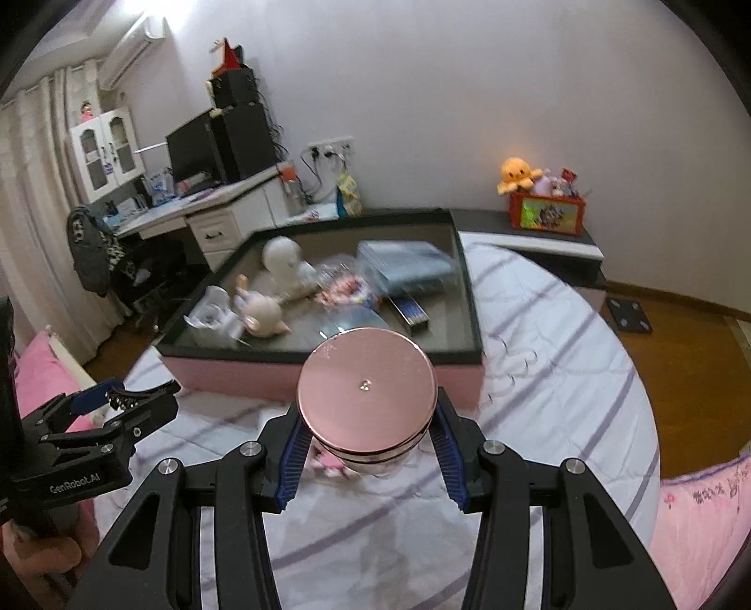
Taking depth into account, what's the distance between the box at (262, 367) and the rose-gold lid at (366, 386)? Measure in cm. 13.1 centimetres
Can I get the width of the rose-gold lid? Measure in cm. 4.5 centimetres
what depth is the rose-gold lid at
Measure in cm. 9.1 centimetres
